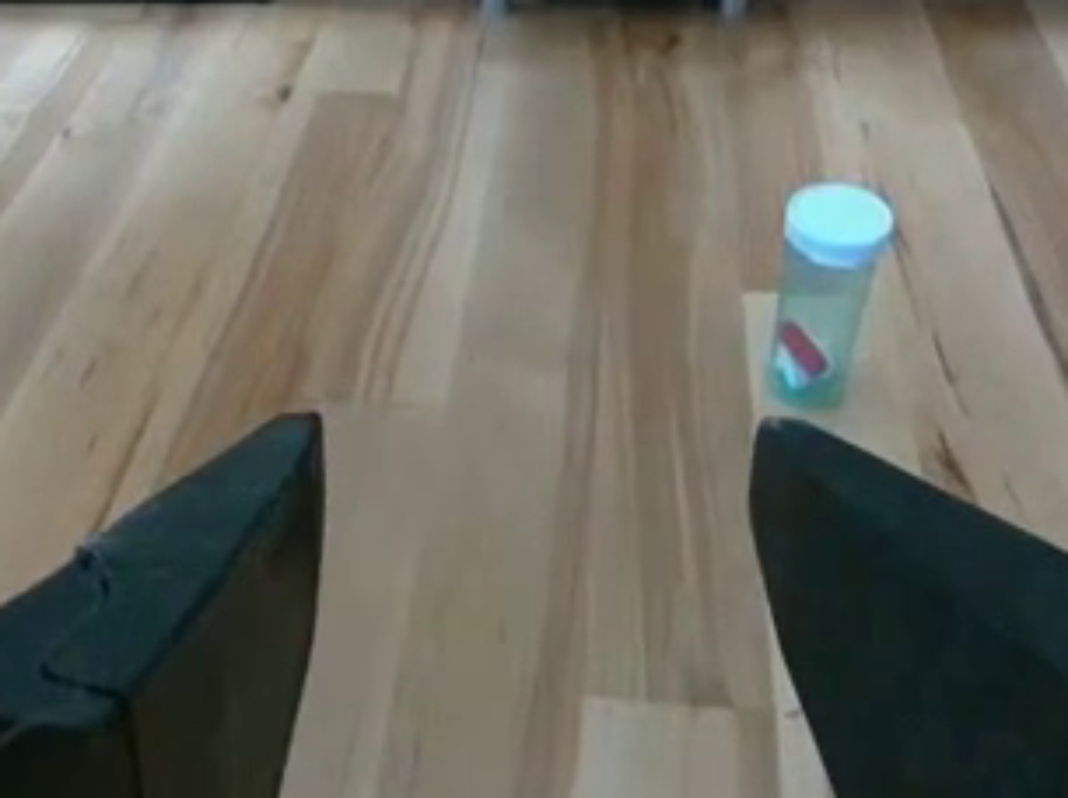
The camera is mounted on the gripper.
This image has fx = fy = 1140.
Measured across, the small medicine bottle @ (835, 215) comes to 2 cm.
The distance from the camera to the small medicine bottle @ (835, 215) is 29 cm.
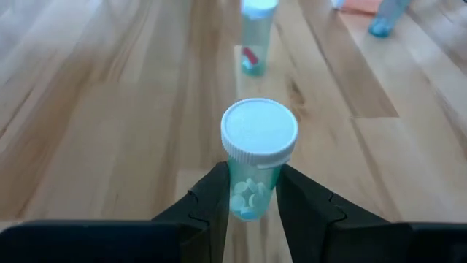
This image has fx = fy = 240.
The distance from the camera to the white cap @ (258, 123) is 8 cm.
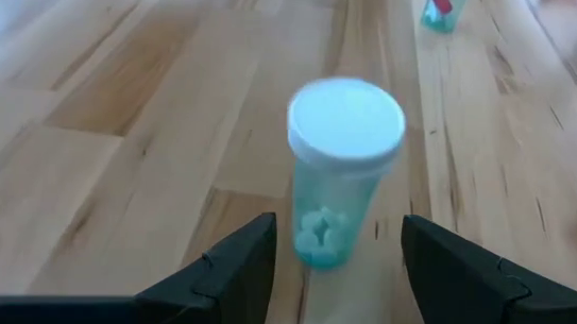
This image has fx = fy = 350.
The distance from the camera to the white cap @ (346, 116) is 8 cm.
